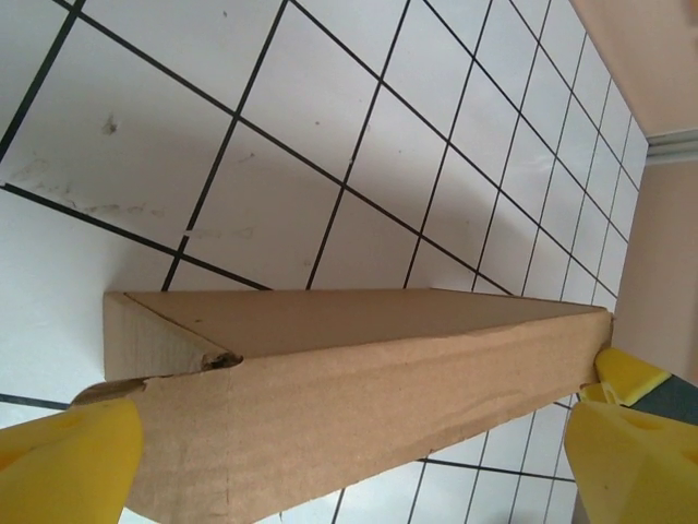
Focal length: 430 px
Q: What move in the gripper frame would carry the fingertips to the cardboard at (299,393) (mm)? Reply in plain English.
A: Go 16 mm left, 23 mm down and 33 mm forward.
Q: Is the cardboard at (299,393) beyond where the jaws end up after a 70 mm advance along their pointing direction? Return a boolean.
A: false
